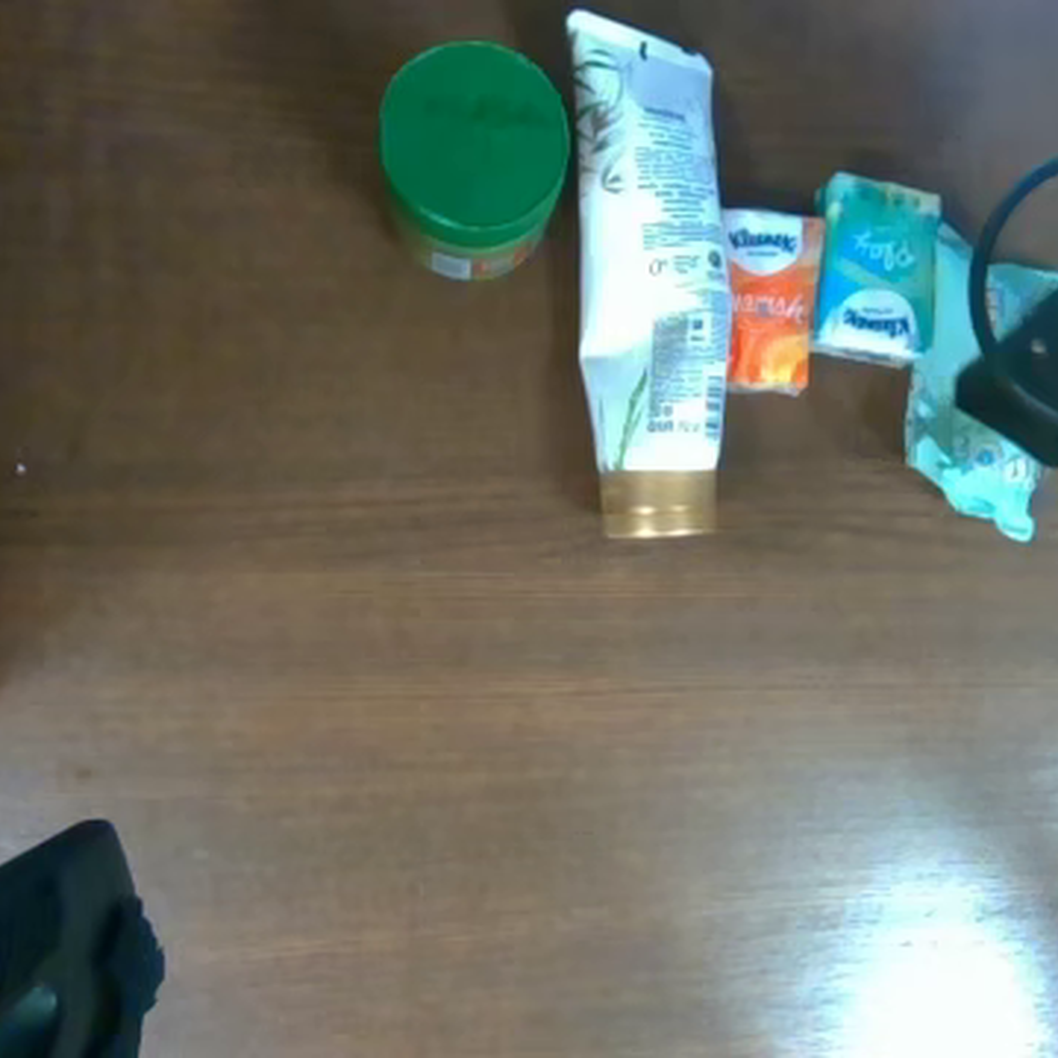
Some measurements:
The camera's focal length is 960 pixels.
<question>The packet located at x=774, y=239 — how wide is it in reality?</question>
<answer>34 millimeters</answer>
